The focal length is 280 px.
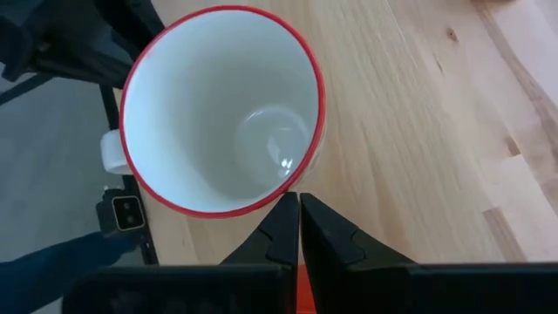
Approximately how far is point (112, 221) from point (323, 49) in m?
0.31

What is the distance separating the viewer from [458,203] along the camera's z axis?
18.2 centimetres

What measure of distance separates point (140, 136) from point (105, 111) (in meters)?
0.38

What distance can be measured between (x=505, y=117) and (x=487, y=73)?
53mm

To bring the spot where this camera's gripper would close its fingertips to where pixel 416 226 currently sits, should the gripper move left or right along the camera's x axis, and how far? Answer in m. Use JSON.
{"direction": "right", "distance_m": 0.080}

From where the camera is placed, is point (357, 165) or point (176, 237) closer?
point (357, 165)

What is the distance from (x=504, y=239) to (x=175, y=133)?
34.7 centimetres

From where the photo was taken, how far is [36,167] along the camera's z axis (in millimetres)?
1470

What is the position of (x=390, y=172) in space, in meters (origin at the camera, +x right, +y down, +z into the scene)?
(0.076, 0.011, 0.193)

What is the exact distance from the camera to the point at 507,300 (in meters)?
0.04

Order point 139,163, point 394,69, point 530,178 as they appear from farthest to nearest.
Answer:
point 530,178, point 394,69, point 139,163

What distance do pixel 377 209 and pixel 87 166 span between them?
158.9 centimetres

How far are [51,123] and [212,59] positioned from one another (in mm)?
1806

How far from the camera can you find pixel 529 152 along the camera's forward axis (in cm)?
30.3

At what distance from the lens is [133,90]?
0.11m

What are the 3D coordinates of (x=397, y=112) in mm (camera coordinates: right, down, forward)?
(83, -31, 197)

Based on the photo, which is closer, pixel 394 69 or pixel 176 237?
pixel 394 69

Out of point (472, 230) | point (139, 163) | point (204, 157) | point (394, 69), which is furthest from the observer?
point (394, 69)

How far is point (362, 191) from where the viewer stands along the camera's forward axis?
0.20 meters

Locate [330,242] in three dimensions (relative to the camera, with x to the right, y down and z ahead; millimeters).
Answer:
(13, 21, 68)

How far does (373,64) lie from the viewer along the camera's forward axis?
0.20m

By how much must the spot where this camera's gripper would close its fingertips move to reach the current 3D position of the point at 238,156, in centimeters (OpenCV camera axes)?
(-3.3, -1.8, 5.0)

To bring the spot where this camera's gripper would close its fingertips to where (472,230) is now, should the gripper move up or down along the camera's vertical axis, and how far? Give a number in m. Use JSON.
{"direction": "down", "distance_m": 0.029}

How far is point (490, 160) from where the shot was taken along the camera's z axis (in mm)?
310

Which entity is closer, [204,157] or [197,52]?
[197,52]

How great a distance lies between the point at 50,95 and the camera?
4.960ft

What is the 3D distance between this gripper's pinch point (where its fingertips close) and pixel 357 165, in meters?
0.10
